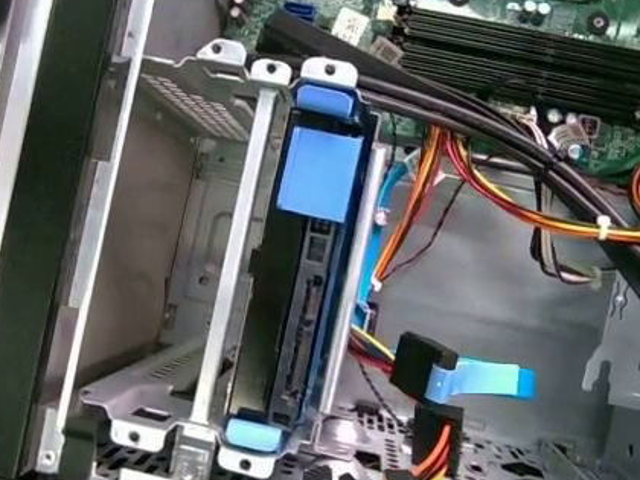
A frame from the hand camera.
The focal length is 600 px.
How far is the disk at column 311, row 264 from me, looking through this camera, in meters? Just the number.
0.190
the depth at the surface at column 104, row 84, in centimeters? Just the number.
17.7
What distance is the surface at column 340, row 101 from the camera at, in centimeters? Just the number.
18.1
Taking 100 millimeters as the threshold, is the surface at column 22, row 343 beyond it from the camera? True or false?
true
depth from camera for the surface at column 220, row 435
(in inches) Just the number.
7.3
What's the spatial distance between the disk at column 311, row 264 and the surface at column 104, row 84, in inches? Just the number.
3.2
